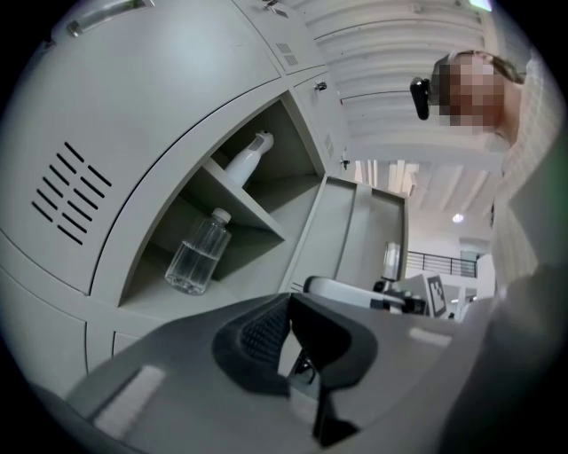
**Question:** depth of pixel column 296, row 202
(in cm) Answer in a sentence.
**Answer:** The camera is 39.5 cm from pixel column 296, row 202.

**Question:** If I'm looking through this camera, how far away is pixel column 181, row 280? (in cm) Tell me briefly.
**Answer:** 20.5 cm from the camera.

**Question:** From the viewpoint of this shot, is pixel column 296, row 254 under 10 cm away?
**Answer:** nope

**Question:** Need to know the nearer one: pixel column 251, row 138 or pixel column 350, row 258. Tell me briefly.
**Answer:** Pixel column 350, row 258, it seems.

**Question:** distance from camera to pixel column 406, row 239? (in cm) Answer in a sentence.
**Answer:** The camera is 25.6 cm from pixel column 406, row 239.

